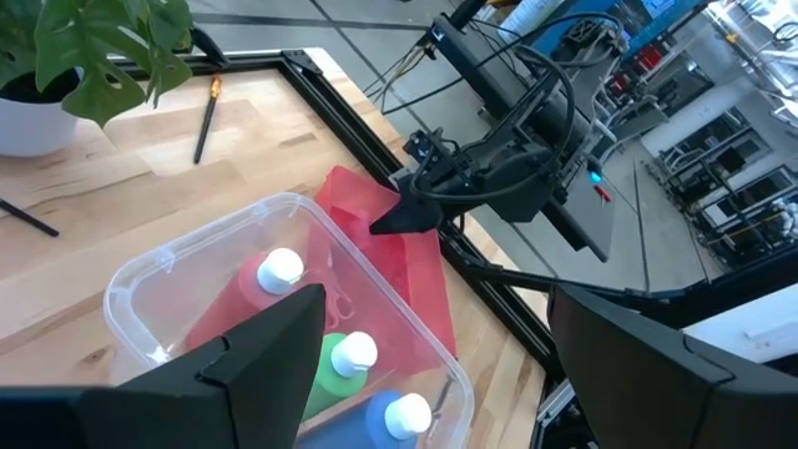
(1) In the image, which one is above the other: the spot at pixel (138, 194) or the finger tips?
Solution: the spot at pixel (138, 194)
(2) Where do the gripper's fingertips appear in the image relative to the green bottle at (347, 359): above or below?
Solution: above
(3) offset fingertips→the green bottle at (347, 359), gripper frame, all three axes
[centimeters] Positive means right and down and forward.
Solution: -5.0, 12.9, 13.9
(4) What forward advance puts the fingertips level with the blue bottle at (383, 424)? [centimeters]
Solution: 12.9
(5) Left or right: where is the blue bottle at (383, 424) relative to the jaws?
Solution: left
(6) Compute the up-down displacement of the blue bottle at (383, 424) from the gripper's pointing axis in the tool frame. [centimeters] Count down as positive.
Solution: 17.8
